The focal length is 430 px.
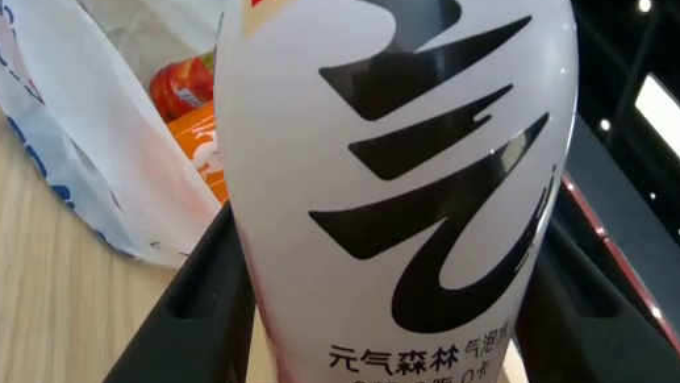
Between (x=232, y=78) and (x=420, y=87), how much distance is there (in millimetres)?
29

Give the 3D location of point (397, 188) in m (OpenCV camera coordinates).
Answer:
(0.009, 0.000, 0.064)

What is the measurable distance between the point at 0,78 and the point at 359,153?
22.6cm

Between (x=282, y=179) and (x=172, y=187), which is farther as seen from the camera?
(x=172, y=187)

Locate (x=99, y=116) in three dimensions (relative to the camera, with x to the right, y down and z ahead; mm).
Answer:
(-122, -38, 222)

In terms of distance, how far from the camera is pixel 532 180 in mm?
68

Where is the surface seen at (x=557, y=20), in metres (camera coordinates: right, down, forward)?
(0.031, -0.024, 0.062)

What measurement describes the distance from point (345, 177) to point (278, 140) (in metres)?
0.011

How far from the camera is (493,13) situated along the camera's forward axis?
58 mm

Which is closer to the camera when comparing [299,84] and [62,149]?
[299,84]

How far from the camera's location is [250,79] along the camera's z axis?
65 mm

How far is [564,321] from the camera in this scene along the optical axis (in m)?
0.075

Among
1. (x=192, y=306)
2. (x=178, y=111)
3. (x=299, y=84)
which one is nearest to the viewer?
(x=299, y=84)

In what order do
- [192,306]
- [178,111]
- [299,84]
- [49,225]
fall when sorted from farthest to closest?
1. [178,111]
2. [49,225]
3. [192,306]
4. [299,84]

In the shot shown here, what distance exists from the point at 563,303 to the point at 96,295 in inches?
8.39

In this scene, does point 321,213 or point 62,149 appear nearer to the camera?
point 321,213

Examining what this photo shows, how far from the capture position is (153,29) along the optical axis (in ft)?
1.332

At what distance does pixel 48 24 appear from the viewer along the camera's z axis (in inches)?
8.28

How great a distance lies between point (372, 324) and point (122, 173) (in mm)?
196

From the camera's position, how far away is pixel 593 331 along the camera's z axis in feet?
0.236

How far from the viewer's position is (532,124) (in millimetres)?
64

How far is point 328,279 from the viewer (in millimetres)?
72
